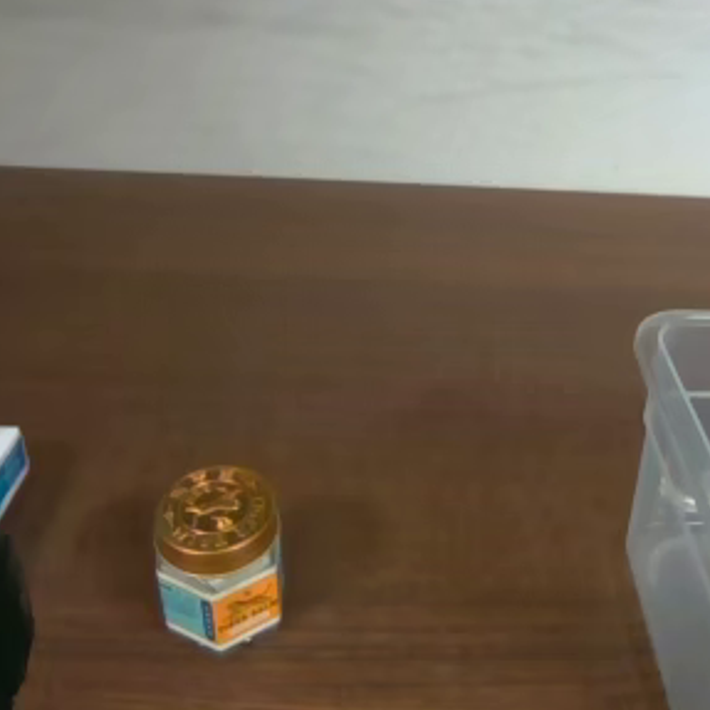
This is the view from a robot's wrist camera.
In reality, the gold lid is 39 millimeters wide.
